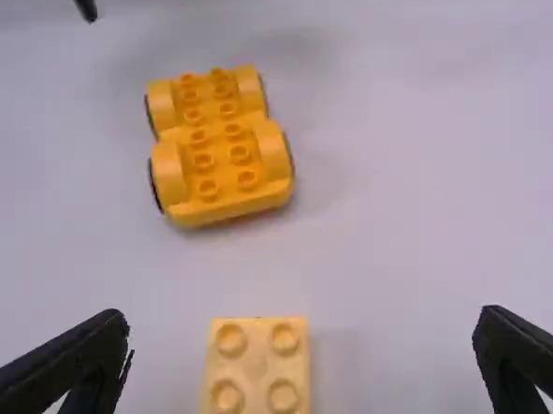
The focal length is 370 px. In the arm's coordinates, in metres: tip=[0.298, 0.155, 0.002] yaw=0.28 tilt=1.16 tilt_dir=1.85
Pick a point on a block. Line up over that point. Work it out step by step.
Block: pixel (256, 355)
Spot straight below the gripper: (303, 355)
Error right in the picture ≈ -0.014 m
Error up in the picture ≈ 0.000 m
Picture right, in the arm's axes = (cos(yaw), sin(yaw)) = (cos(0.28), sin(0.28)) = (0.961, 0.276)
Picture up, in the arm's axes = (-sin(yaw), cos(yaw)) = (-0.276, 0.961)
Move = error right × picture right + error up × picture up = -0.014 × (0.961, 0.276) + 0.000 × (-0.276, 0.961) = (-0.013, -0.004) m
New position = tip + move = (0.298, 0.155) + (-0.013, -0.004) = (0.285, 0.151) m
Length of the move = √((-0.013)² + (-0.004)²) = 0.014 m
Lined up already (within 0.02 m)? 0.014 < 0.02, so yes
